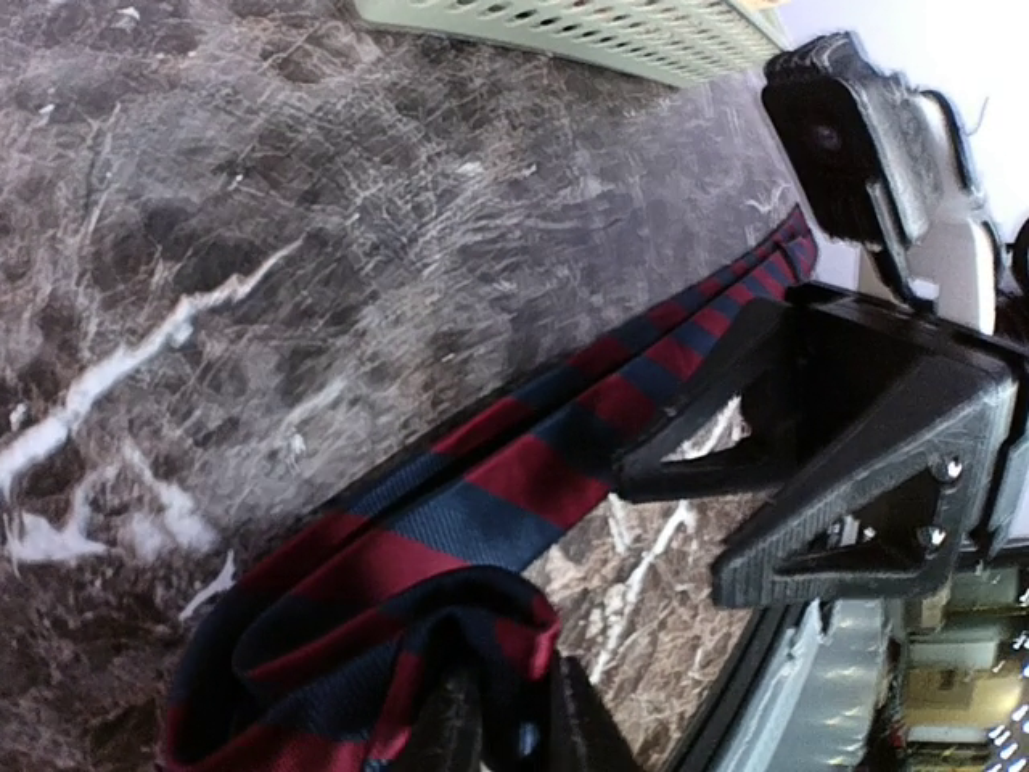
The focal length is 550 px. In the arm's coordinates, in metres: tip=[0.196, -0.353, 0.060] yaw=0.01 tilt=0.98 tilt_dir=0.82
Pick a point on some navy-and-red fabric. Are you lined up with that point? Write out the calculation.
Navy-and-red fabric: pixel (309, 671)
Where the gripper would land if lowered straight down: (383, 641)
Error right in the image ≈ -0.028 m
Error up in the image ≈ 0.000 m
Image right, in the arm's axes = (cos(yaw), sin(yaw)) = (cos(0.01), sin(0.01)) = (1.000, 0.010)
Image up, in the arm's axes = (-sin(yaw), cos(yaw)) = (-0.010, 1.000)
Move = error right × image right + error up × image up = -0.028 × (1.000, 0.010) + 0.000 × (-0.010, 1.000) = (-0.028, 0.000) m
New position = tip + move = (0.196, -0.353) + (-0.028, 0.000) = (0.168, -0.353) m
Distance to move = √((-0.028)² + 0.000²) = 0.028 m
Lined up (within 0.02 m)? 0.028 ≥ 0.02, so no
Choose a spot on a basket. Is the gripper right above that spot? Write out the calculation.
Basket: pixel (669, 41)
Where the gripper would land if lowered straight down: (383, 641)
Error right in the image ≈ 0.111 m
Error up in the image ≈ 0.242 m
Image right, in the arm's axes = (cos(yaw), sin(yaw)) = (cos(0.01), sin(0.01)) = (1.000, 0.010)
Image up, in the arm's axes = (-sin(yaw), cos(yaw)) = (-0.010, 1.000)
Move = error right × image right + error up × image up = 0.111 × (1.000, 0.010) + 0.242 × (-0.010, 1.000) = (0.109, 0.243) m
New position = tip + move = (0.196, -0.353) + (0.109, 0.243) = (0.305, -0.110) m
Distance to move = √(0.109² + 0.243²) = 0.266 m
Lined up (within 0.02 m)? 0.266 ≥ 0.02, so no
